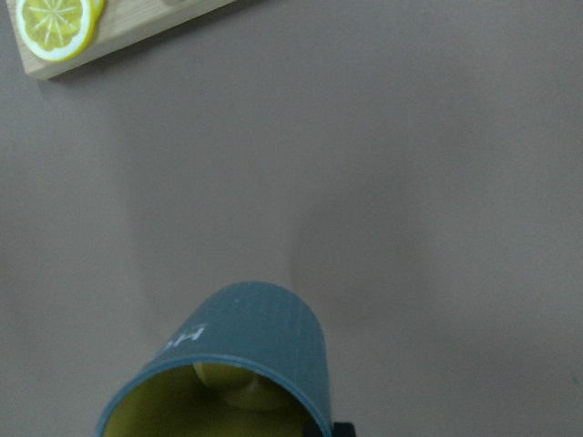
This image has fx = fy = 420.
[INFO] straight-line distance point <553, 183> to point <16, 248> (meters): 0.368
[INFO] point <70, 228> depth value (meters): 0.308
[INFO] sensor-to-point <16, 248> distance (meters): 0.322
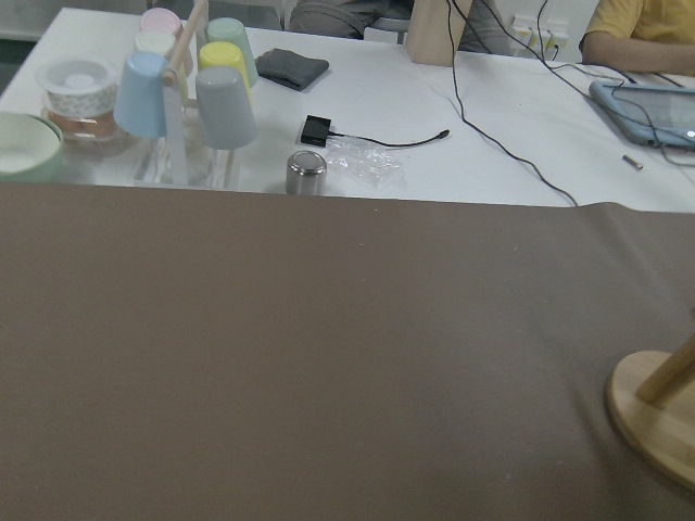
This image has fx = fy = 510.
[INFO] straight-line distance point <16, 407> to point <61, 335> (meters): 0.065
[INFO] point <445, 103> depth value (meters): 1.009
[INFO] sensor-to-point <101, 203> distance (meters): 0.520
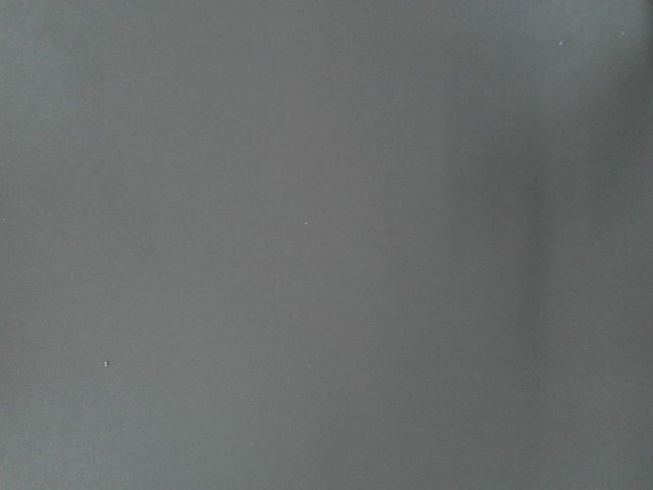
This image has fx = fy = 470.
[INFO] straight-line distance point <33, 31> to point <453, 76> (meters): 0.299
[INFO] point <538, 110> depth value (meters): 0.348
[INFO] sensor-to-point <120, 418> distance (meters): 0.325
